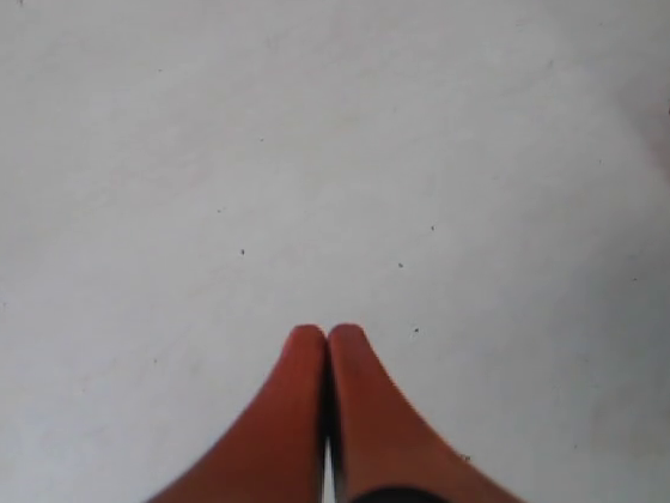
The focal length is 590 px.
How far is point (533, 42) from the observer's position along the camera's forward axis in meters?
0.296

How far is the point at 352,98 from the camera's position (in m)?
0.292

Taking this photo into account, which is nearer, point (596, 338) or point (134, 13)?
point (596, 338)

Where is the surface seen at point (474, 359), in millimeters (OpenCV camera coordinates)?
(61, 47, 265)

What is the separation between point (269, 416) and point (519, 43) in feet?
0.880

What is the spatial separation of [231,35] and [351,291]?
0.484 feet

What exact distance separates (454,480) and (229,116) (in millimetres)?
250

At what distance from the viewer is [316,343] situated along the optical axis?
107mm

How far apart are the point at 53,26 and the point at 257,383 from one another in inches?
8.43

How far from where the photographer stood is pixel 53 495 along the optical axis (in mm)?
255

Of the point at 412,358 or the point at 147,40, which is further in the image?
the point at 147,40

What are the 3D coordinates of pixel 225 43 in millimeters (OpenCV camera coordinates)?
(-57, -108, 300)

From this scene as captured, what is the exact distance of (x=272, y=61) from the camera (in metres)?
0.297

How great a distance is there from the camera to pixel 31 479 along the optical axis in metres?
0.257

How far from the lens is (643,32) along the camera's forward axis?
0.296m

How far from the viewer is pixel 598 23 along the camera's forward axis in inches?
11.70

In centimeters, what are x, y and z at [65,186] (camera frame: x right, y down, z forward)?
(-13.2, -3.2, 28.5)

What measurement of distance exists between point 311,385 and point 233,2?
0.266 m

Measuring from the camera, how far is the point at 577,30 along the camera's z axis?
297mm

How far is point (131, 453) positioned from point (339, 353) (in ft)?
0.629
